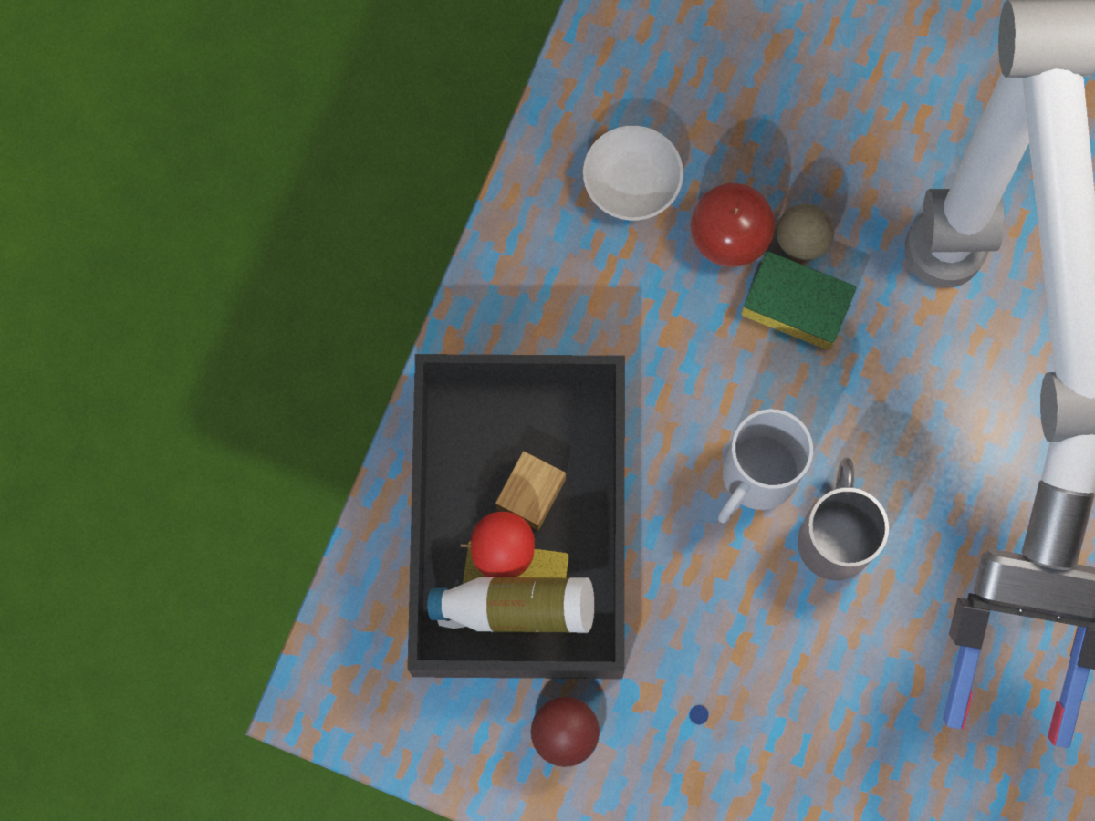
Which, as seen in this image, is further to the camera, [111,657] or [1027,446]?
[111,657]

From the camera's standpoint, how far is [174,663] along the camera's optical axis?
2809mm

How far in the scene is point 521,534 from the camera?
6.171ft

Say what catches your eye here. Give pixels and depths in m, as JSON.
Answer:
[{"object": "mug", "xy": [766, 460], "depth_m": 1.986}, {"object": "bottle", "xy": [517, 604], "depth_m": 1.849}]

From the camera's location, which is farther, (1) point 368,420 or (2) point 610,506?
(1) point 368,420

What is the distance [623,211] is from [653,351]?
146 mm

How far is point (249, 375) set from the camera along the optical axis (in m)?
2.90

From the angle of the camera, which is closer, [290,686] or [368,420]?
[290,686]

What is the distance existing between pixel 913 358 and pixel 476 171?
1.10 metres

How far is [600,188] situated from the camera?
2.04 metres

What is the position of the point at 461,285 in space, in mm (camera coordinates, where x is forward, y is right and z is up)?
(2032, -86, 125)

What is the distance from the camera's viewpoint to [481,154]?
2972mm

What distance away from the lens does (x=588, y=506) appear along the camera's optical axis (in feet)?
6.49

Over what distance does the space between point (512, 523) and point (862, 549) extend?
13.72 inches

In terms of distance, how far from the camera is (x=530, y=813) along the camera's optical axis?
1916 mm

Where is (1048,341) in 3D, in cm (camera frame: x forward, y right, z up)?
(201.6, 49.7, 6.8)

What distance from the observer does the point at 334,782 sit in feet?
9.09

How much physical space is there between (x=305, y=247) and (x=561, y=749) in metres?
1.26
